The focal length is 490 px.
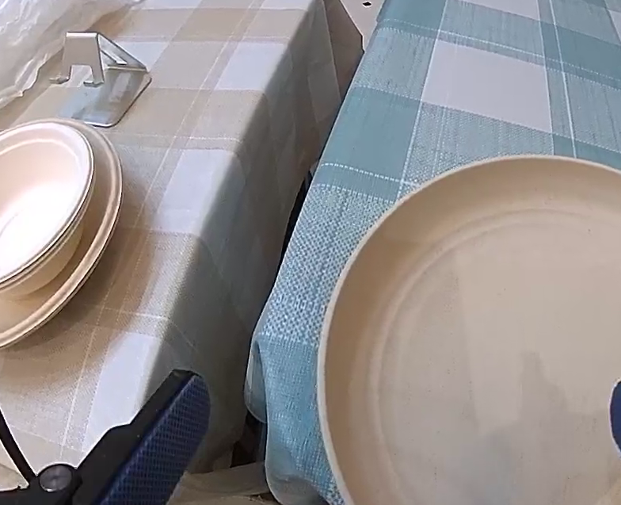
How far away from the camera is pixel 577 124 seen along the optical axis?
29.1 centimetres

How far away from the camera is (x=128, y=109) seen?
1.525 ft

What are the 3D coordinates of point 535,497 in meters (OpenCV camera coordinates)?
(0.083, 0.098, 0.159)

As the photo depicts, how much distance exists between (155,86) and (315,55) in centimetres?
24.2

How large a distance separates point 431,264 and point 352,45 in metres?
0.64

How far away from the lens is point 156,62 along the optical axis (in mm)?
513

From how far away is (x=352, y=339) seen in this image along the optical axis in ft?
0.60

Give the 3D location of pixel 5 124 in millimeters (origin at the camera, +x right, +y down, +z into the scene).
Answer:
(-357, -136, 462)

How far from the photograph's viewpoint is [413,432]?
0.18 metres

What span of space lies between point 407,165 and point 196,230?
7.28 inches

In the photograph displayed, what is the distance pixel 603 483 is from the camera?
0.16 meters

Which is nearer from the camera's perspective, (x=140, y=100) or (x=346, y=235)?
(x=346, y=235)

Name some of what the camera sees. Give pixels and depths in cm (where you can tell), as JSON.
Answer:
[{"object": "blue-checked table", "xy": [501, 53], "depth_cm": 34.0}, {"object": "beige table", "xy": [216, 70], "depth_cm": 49.7}, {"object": "metal stand", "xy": [104, 86]}, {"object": "large cream plate", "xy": [548, 395], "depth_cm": 18.3}]

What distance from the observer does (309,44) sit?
23.37 inches

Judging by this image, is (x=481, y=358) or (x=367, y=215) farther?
(x=367, y=215)

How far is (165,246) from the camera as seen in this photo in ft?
1.21

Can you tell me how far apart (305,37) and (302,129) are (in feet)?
0.40
